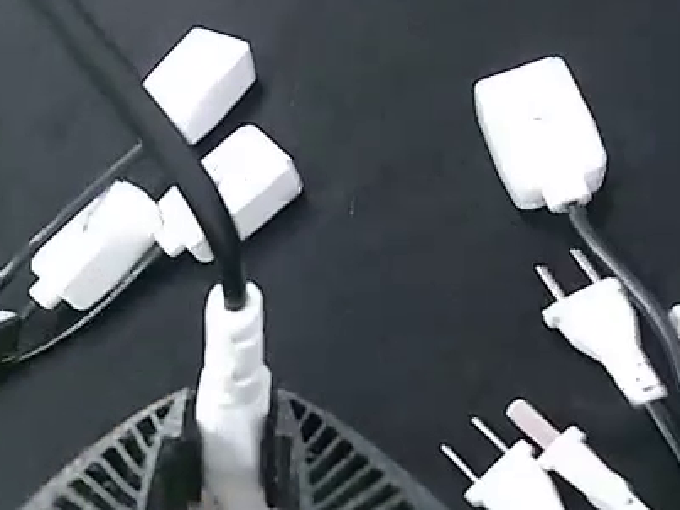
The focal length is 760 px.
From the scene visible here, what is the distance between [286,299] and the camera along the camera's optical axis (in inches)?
10.86

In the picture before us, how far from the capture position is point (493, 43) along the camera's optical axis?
1.028 ft

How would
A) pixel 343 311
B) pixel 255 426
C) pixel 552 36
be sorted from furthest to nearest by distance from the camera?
pixel 552 36 → pixel 343 311 → pixel 255 426

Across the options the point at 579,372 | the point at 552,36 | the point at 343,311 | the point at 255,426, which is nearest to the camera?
the point at 255,426

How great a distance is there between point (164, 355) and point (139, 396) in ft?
0.056

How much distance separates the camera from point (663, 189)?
268mm

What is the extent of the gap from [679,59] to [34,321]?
0.847 feet

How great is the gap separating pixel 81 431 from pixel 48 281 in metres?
0.058

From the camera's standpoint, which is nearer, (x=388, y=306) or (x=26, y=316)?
(x=388, y=306)

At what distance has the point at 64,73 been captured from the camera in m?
0.358

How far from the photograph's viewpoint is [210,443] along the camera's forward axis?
118mm

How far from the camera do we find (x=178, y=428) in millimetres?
115

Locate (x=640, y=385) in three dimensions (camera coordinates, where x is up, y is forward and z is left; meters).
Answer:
(-0.039, 0.234, -0.087)

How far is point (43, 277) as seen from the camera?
0.280m

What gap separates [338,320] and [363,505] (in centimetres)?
17.0

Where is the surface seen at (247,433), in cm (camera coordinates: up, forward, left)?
(-2.8, 11.8, 1.4)

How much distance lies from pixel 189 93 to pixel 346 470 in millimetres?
230

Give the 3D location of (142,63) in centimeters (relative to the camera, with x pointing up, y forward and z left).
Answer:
(8.8, 35.0, 9.0)

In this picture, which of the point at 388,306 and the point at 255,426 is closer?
the point at 255,426

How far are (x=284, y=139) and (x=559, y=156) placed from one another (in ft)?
0.352

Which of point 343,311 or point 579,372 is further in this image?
point 343,311

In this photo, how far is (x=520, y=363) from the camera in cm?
24.8

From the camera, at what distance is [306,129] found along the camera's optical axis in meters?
0.312
